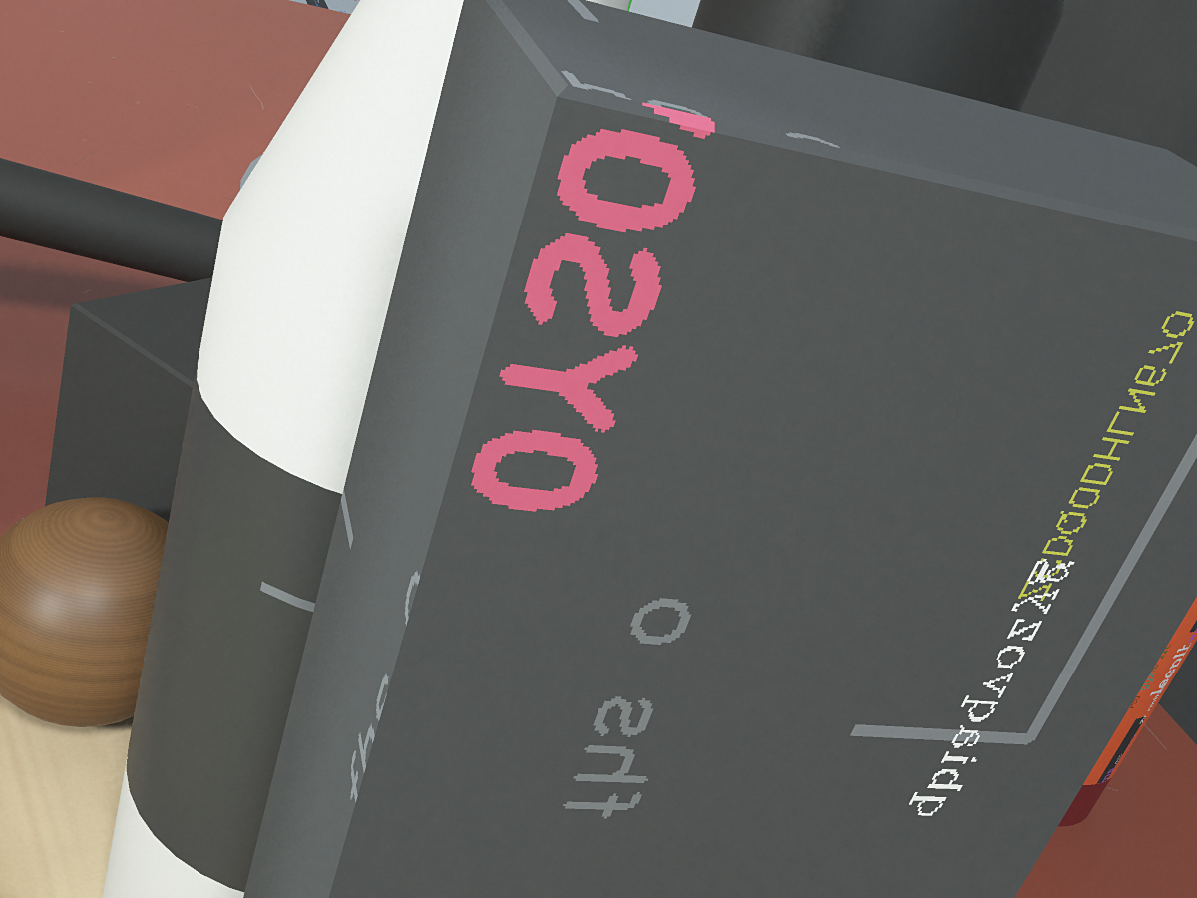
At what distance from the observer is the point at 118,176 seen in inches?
21.97

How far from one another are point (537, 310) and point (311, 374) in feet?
0.245

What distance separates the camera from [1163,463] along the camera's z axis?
136 mm

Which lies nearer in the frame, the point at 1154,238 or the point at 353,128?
the point at 1154,238

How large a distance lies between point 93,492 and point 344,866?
210 millimetres

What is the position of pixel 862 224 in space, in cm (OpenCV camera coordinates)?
(2.2, -1.8, 11.3)

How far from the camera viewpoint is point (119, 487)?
1.038 feet

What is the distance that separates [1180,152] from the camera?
2.528 feet

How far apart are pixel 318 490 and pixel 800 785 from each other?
75 mm

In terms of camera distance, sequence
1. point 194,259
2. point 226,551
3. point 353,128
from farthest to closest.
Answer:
point 194,259 > point 226,551 > point 353,128

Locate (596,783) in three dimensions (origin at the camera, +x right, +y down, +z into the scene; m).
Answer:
(0.000, 0.034, 0.139)

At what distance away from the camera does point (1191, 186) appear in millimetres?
142

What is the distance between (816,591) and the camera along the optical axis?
0.436ft

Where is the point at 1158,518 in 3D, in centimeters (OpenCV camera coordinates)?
(5.7, 0.7, 14.0)

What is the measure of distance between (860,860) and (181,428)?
193 millimetres

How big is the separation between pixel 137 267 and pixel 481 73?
32.4 centimetres

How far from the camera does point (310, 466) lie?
18.2 cm

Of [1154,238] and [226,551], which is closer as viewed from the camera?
[1154,238]

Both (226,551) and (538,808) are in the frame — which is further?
(226,551)

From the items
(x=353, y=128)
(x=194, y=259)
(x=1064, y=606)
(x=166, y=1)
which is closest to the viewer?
(x=1064, y=606)

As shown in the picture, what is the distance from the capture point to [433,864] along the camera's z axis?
13.9 cm

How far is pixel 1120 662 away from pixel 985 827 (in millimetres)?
26

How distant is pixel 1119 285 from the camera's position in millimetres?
123
